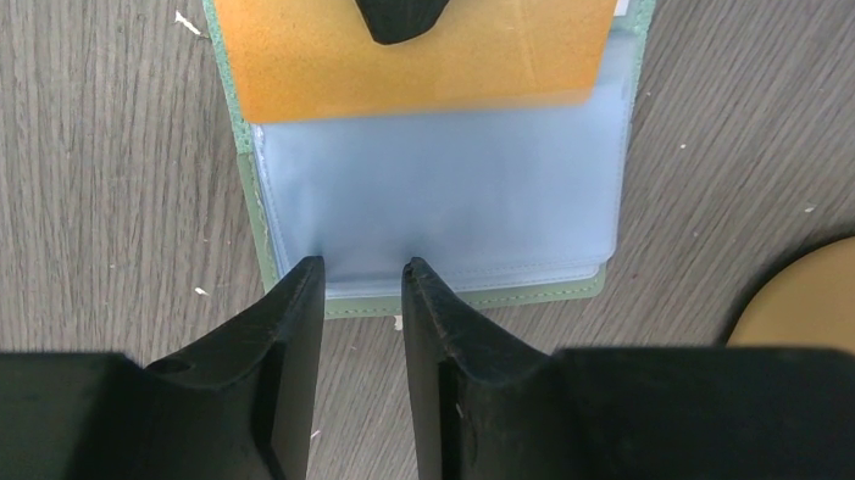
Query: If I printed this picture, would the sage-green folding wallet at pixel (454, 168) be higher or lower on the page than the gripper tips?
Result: higher
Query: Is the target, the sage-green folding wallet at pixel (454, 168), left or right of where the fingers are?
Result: right
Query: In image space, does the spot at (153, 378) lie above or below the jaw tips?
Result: below
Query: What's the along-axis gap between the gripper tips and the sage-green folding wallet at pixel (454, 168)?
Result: 1.2 centimeters
